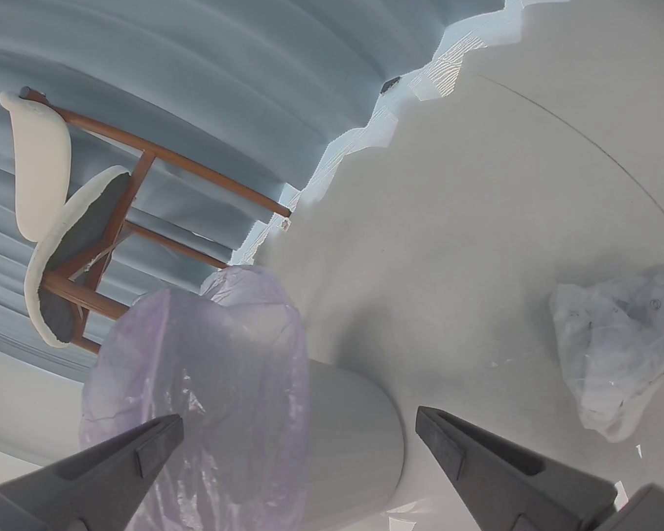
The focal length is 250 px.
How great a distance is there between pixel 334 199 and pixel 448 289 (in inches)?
13.57

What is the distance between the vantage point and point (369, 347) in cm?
30.8

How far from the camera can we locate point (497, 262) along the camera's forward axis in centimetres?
23.6

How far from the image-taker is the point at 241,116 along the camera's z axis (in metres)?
0.500

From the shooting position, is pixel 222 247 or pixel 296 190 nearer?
pixel 296 190

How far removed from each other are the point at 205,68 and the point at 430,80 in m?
0.467

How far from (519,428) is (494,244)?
0.176 m

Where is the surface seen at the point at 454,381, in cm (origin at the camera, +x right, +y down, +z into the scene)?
(11.9, 10.7, 21.5)

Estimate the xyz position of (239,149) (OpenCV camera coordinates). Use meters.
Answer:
(-0.201, -0.264, 0.522)

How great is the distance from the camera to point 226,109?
48.0cm

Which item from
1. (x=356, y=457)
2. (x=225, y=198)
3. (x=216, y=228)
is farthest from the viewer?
(x=216, y=228)

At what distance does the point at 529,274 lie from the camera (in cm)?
20.7

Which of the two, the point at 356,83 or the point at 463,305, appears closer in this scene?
the point at 463,305

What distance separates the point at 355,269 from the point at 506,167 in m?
0.249

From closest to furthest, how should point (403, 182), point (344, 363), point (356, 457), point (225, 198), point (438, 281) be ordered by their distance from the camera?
point (356, 457), point (438, 281), point (344, 363), point (403, 182), point (225, 198)

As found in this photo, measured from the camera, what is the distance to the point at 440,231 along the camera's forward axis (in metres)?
0.306

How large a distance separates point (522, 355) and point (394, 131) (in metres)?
0.448

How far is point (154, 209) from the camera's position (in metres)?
0.664

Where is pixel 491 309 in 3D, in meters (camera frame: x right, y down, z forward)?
(0.154, 0.038, 0.221)

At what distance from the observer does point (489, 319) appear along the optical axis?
0.218m

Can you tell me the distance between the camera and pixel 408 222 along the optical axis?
35.4 cm

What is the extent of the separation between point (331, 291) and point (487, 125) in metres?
0.347

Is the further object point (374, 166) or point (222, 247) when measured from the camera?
point (222, 247)
